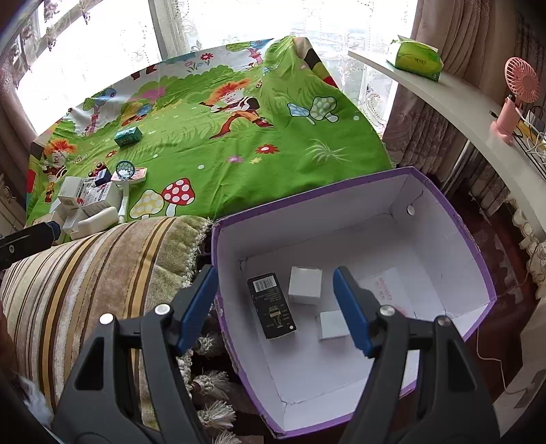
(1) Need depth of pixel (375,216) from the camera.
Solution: The depth is 13.8 in.
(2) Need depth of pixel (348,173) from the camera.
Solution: The depth is 10.7 in.
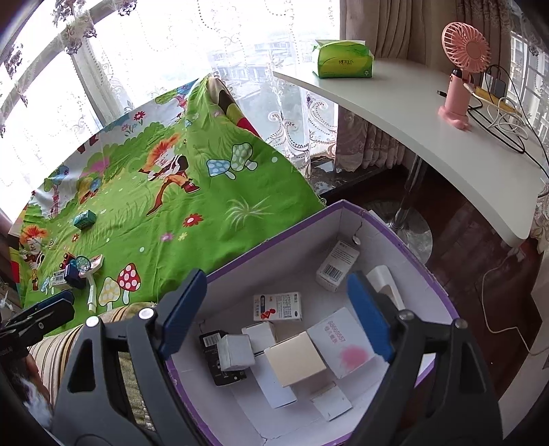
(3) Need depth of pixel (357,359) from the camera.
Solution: The depth is 8.4 in.
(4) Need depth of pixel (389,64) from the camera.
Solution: The depth is 19.6 in.
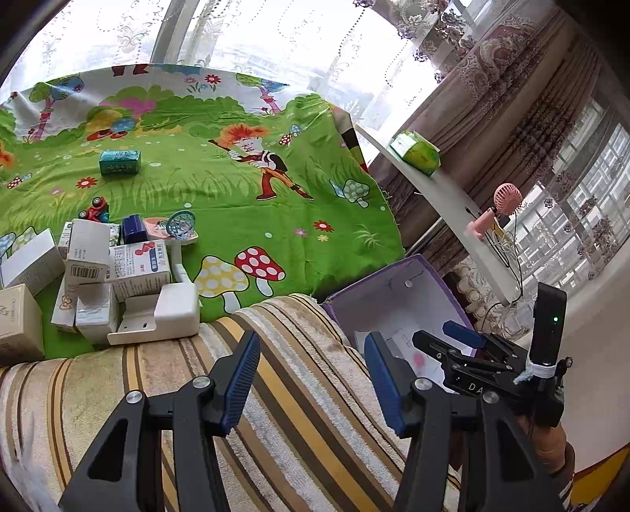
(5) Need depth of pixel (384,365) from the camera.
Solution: The depth is 3.2 in.
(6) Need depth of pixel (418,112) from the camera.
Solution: The depth is 29.9 in.
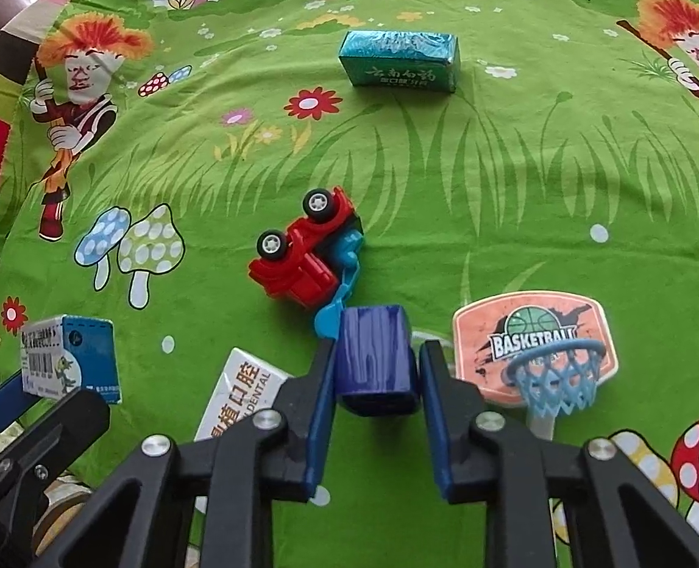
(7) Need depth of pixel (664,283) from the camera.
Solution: The depth is 5.2 in.
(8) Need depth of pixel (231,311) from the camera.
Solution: The depth is 7.3 in.
